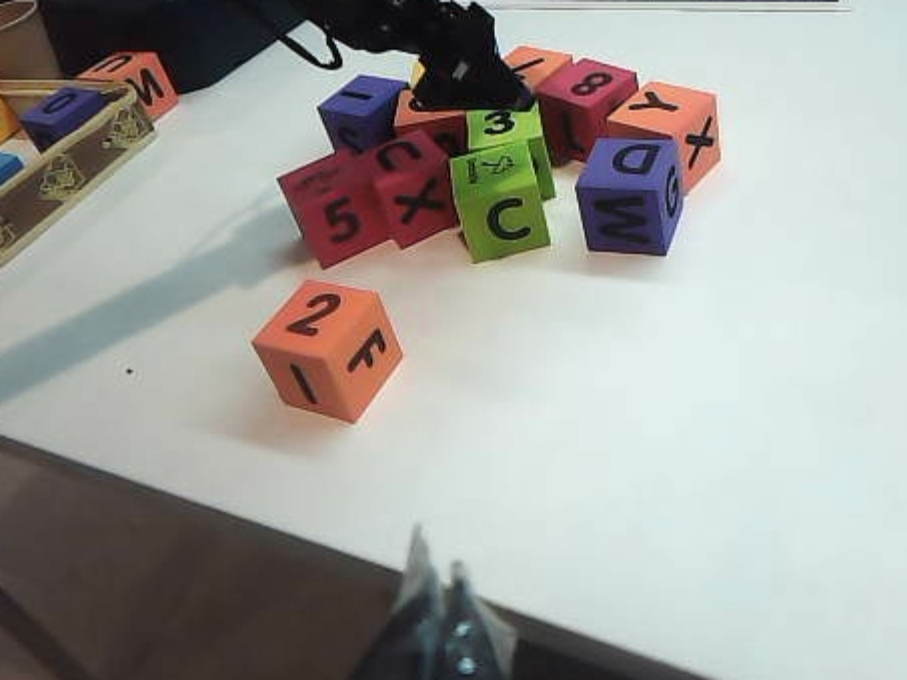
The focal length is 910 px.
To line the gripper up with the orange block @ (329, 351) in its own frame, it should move 9.7 cm to the left and 20.9 cm down.
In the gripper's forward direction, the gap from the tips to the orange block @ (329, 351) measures 30.0 cm.
